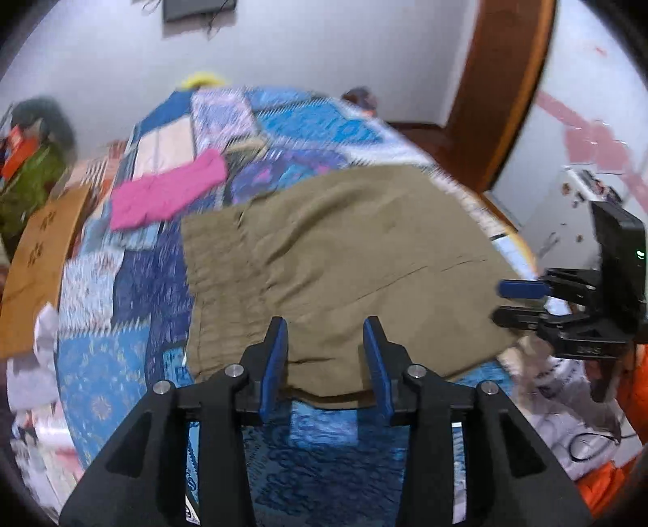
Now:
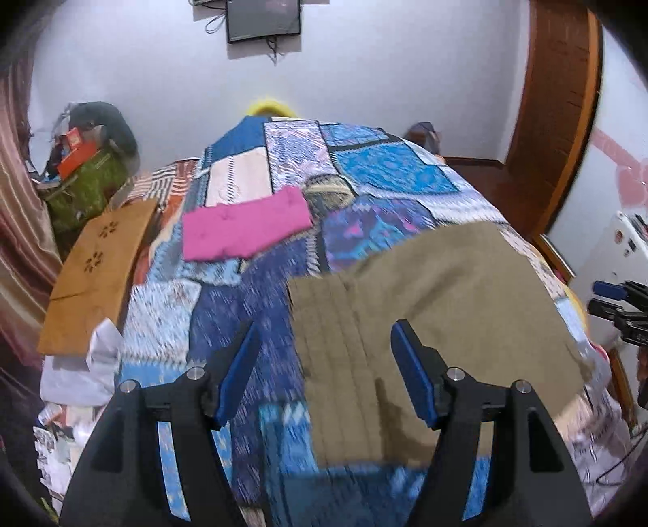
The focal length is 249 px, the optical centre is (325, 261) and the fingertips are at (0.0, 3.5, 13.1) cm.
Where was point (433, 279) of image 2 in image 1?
[334, 208]
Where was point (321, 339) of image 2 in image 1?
[210, 264]
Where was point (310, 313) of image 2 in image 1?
[200, 243]
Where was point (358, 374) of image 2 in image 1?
[245, 293]
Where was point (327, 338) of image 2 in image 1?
[216, 263]
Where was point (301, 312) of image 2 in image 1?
[191, 243]
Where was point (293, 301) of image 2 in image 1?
[184, 234]
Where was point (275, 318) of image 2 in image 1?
[178, 263]
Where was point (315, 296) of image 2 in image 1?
[206, 227]
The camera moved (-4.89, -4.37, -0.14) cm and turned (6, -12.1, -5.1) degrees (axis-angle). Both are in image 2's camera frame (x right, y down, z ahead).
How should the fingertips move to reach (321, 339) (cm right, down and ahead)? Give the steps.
Same point in image 1: (210, 264)
Lens distortion: too large to triangulate
Depth by eye ≈ 19.3 cm
Right of the camera ≈ -0.3 cm
Down from the camera ≈ 6.2 cm
From the fingertips = (right, down, depth) - fingertips = (-0.3, 6.2, 19.3) - (0.0, 3.5, 13.1) = (-0.3, 2.7, 6.2) cm
Is that point where the fingertips would close? no
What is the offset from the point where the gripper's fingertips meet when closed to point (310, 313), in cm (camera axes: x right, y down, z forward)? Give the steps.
Same point in image 1: (200, 243)
Lens distortion: too large to triangulate
Depth by eye ≈ 20.5 cm
Right of the camera = (x - centre x) · depth / focal length = (310 - 325) · 20.5 / 249 = -1.2 cm
Down from the camera = (y - centre y) · depth / focal length = (313 - 261) · 20.5 / 249 = 4.3 cm
From the fingertips = (right, down, depth) - fingertips = (-1.2, 4.3, 20.5) - (0.0, 3.5, 13.1) = (-1.2, 0.8, 7.4) cm
Is that point where the fingertips would close? no
